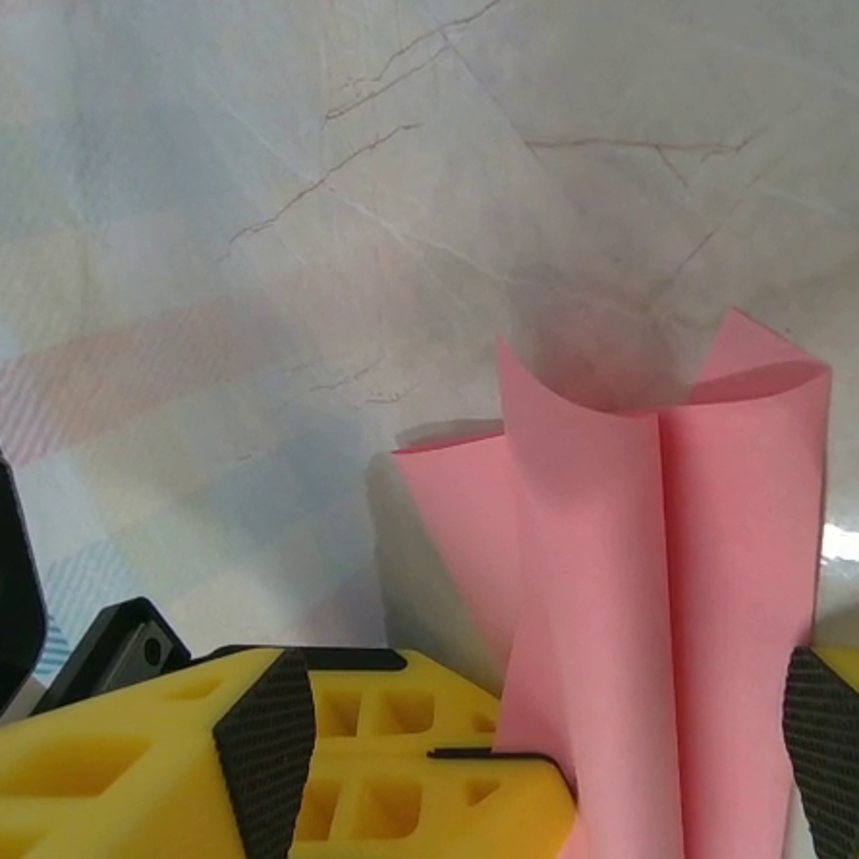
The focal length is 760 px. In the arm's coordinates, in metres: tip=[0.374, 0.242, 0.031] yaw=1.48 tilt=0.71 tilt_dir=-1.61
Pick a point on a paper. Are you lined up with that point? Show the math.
Paper: pixel (630, 554)
Going straight down, the gripper lands at: (600, 635)
Error right in the image ≈ 0.003 m
Error up in the image ≈ 0.013 m
Image right, in the arm's axes = (cos(yaw), sin(yaw)) = (cos(1.48), sin(1.48)) = (0.091, 0.996)
Image up, in the arm's axes = (-sin(yaw), cos(yaw)) = (-0.996, 0.091)
Move = error right × image right + error up × image up = 0.003 × (0.091, 0.996) + 0.013 × (-0.996, 0.091) = (-0.013, 0.004) m
Goal = tip + move = (0.374, 0.242) + (-0.013, 0.004) = (0.361, 0.246) m
Distance to move = √((-0.013)² + 0.004²) = 0.014 m
Lined up (within 0.02 m)? 0.014 < 0.02, so yes
